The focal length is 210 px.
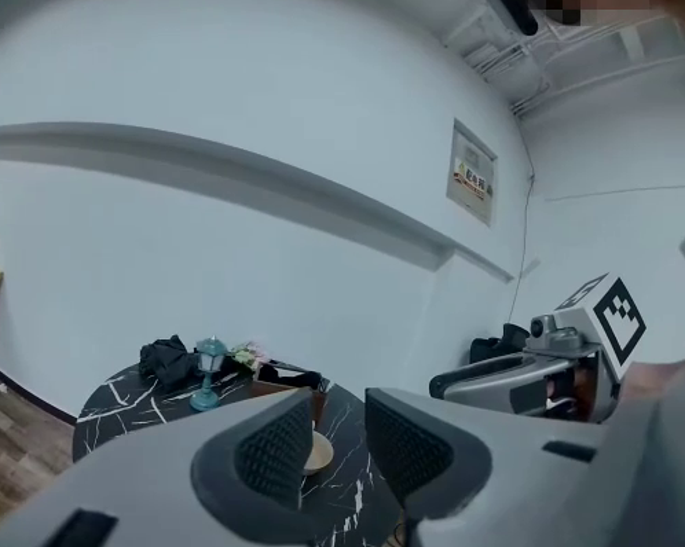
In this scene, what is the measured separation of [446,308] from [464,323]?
0.21 metres

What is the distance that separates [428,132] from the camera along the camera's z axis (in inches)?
36.46

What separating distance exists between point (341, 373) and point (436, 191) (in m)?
1.02

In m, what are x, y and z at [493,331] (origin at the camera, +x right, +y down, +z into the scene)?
(1.104, 0.410, 1.287)

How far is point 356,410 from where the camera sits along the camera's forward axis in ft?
1.98

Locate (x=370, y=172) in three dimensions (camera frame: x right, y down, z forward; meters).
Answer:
(0.115, -0.415, 0.807)

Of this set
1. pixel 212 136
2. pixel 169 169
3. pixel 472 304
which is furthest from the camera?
pixel 472 304

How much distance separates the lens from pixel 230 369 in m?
0.59

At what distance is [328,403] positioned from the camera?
23.79 inches

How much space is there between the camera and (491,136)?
1169mm

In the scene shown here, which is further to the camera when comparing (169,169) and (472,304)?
(472,304)

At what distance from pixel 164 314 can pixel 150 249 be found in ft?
0.87

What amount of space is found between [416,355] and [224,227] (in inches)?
46.24

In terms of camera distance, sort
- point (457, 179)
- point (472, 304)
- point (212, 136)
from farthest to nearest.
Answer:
point (472, 304) > point (457, 179) > point (212, 136)

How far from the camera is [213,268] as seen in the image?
74.0cm

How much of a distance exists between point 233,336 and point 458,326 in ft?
4.01

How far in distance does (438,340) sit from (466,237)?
1.989 ft

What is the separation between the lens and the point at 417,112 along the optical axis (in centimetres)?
90.0

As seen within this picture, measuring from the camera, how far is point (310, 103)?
0.70 m

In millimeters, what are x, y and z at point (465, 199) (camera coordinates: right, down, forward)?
(718, -440, 1092)

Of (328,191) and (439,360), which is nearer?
(328,191)

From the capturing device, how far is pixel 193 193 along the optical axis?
0.70 meters

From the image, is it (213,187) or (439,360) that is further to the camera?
(439,360)
